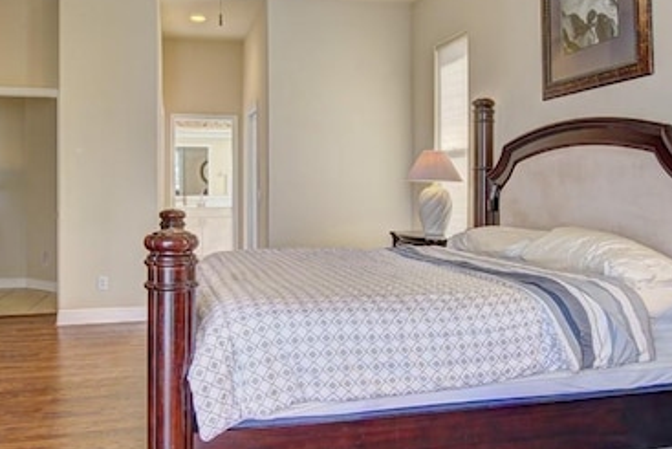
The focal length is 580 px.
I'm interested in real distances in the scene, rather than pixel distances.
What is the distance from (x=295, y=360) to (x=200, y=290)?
0.63 m

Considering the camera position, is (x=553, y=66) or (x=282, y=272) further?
(x=553, y=66)

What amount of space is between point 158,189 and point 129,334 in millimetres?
1297

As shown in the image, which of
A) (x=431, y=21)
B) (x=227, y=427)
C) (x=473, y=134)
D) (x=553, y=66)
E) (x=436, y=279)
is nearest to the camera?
(x=227, y=427)

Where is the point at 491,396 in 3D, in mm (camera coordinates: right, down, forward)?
(531, 586, 2054)

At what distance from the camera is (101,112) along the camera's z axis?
16.3ft

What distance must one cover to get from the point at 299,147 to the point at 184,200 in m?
3.82

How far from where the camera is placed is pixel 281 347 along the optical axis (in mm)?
1803

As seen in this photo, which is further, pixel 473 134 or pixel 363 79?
pixel 363 79

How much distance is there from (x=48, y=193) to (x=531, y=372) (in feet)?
19.9

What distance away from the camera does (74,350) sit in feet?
13.7

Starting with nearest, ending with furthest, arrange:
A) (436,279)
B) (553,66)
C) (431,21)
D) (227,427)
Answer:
(227,427)
(436,279)
(553,66)
(431,21)

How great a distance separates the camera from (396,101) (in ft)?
18.3

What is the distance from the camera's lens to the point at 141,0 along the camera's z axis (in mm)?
4971

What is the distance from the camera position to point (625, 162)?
2901 mm

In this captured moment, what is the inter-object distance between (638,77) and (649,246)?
2.77 ft

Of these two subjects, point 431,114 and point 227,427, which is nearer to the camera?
point 227,427

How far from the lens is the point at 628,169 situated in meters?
2.87

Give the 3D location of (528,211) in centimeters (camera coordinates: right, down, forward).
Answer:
(121, -9, 370)

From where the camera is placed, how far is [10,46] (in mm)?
4999

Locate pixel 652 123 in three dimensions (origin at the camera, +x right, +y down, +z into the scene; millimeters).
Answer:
(1487, -478, 2755)

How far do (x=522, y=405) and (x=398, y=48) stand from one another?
4182mm

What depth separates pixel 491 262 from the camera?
9.59ft
